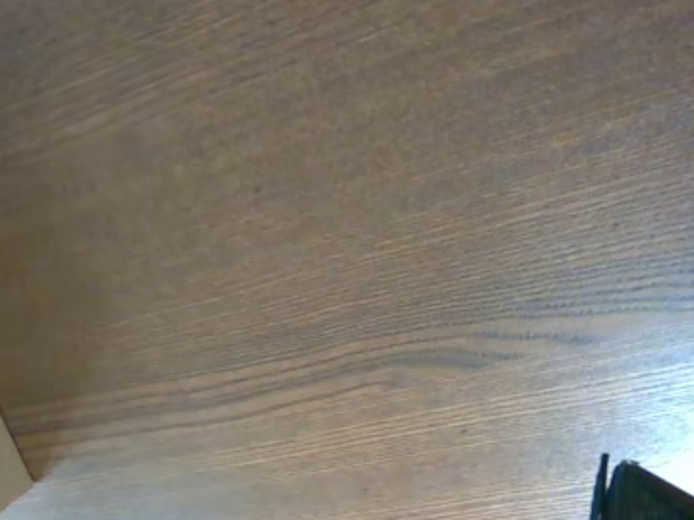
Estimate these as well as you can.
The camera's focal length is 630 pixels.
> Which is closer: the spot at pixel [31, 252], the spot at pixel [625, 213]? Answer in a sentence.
Of the spot at pixel [31, 252] and the spot at pixel [625, 213], the shallower in depth is the spot at pixel [625, 213].
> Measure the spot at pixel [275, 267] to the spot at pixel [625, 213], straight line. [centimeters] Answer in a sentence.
The distance of the spot at pixel [275, 267] from the spot at pixel [625, 213] is about 17.1 centimeters.
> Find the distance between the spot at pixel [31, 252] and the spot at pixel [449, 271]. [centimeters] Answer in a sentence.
The 3D distance between the spot at pixel [31, 252] and the spot at pixel [449, 271] comes to 23.6 centimeters.
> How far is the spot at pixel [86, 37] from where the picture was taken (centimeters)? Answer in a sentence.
Measured from the camera, the spot at pixel [86, 37] is 32.5 centimeters away.
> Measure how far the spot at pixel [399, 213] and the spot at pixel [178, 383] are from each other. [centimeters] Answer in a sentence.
Measured in 3D, the distance from the spot at pixel [399, 213] to the spot at pixel [178, 383] is 15.7 centimeters.
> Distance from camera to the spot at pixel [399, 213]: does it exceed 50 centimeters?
No.
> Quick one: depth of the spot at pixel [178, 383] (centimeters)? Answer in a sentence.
From the viewpoint of this photo, the spot at pixel [178, 383] is 35.0 centimeters away.
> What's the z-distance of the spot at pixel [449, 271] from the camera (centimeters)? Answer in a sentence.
From the viewpoint of this photo, the spot at pixel [449, 271] is 31.8 centimeters away.
